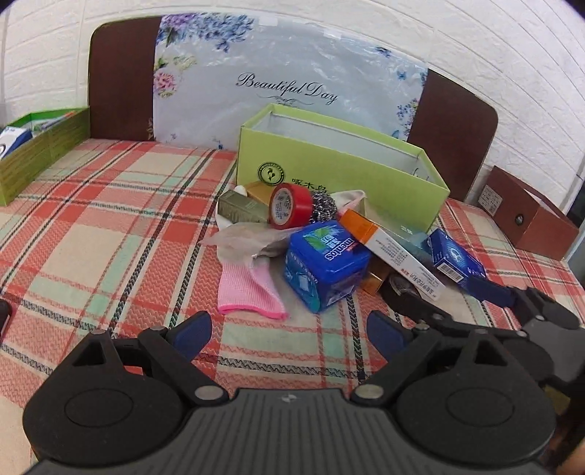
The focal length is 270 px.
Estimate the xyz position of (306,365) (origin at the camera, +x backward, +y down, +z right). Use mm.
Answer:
(-195, 91, 14)

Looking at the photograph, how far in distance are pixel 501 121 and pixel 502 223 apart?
240 millimetres

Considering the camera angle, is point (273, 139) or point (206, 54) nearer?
point (273, 139)

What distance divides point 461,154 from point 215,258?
1.755ft

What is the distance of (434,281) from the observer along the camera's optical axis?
237 mm

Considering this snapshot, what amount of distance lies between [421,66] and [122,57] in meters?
0.555

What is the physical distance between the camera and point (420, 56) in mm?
372

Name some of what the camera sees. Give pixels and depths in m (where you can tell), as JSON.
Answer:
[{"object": "white-and-orange medicine box", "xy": [387, 244], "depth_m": 0.217}, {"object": "steel scourer", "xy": [323, 207], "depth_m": 0.273}, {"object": "blue box", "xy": [456, 259], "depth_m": 0.285}, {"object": "long green tray", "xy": [39, 154]}, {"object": "open light-green box", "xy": [339, 172], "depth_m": 0.321}, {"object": "brown box", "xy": [526, 215]}]

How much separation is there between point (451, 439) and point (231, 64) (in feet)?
1.648

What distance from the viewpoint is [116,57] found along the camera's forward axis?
341 millimetres

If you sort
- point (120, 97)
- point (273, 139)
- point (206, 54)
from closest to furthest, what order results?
point (273, 139) < point (206, 54) < point (120, 97)

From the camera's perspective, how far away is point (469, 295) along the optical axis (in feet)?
0.981

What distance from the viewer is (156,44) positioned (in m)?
0.333

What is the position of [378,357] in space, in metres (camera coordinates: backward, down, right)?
(-0.211, 0.094, 0.077)

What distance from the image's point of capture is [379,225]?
0.281 metres

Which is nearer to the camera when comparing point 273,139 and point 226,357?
point 226,357

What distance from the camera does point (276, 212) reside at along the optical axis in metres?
0.268

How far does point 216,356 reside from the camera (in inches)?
7.36
